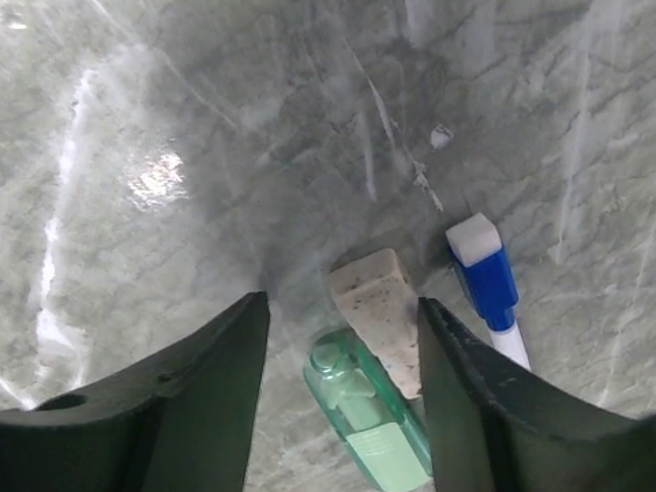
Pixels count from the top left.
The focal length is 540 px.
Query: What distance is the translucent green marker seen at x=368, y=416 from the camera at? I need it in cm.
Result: roughly 17.8 centimeters
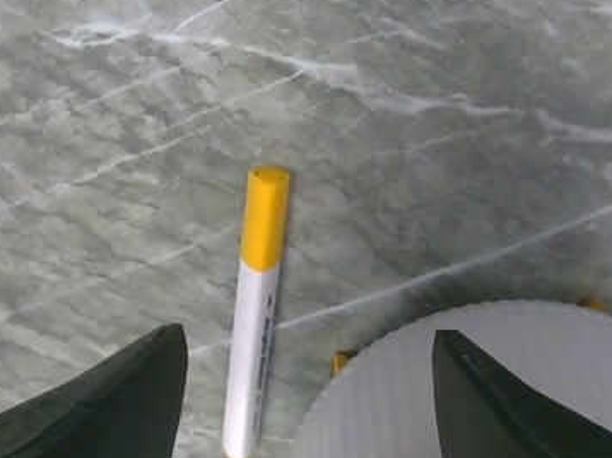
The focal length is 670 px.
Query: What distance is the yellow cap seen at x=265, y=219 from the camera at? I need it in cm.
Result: roughly 20.1 centimeters
